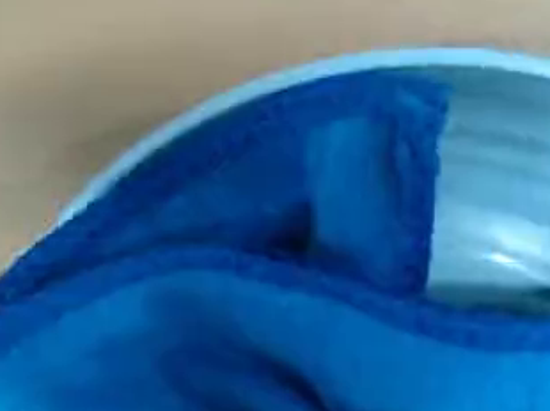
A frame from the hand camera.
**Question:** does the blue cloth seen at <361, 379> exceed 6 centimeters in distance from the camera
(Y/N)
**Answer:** Y

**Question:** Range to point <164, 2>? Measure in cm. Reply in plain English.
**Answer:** Seen from the camera, point <164, 2> lies at a depth of 16 centimeters.

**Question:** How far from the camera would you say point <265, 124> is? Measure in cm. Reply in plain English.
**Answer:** From the viewpoint of this photo, point <265, 124> is 14 centimeters away.

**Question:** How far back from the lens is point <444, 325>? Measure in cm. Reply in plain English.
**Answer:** Point <444, 325> has a depth from the camera of 13 centimeters.

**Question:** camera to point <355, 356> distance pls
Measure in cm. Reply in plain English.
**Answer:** The range from the camera to point <355, 356> is 13 centimeters.

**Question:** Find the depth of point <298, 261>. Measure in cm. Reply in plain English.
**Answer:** Along the camera's viewing axis, point <298, 261> is 14 centimeters out.

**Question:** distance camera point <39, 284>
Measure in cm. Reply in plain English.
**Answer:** From where the picture was taken, point <39, 284> is about 14 centimeters away.

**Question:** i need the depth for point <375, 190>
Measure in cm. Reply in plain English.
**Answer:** Point <375, 190> is at a depth of 14 centimeters.

